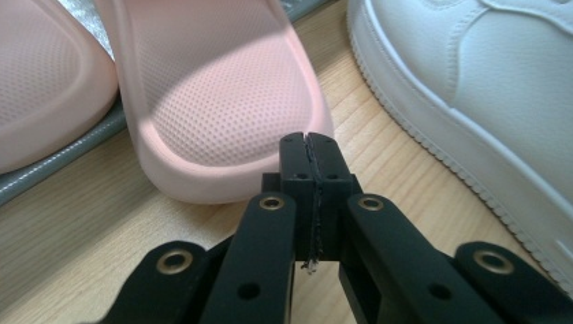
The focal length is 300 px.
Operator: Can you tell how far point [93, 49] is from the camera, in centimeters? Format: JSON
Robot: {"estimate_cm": 14.4}
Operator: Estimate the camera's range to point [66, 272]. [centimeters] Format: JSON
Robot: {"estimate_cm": 12.5}
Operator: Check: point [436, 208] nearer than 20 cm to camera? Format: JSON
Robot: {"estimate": true}
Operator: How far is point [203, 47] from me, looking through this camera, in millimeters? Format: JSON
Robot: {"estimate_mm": 136}
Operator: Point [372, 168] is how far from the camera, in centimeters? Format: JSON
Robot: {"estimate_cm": 16.4}
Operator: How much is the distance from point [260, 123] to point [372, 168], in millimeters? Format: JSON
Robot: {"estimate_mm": 77}
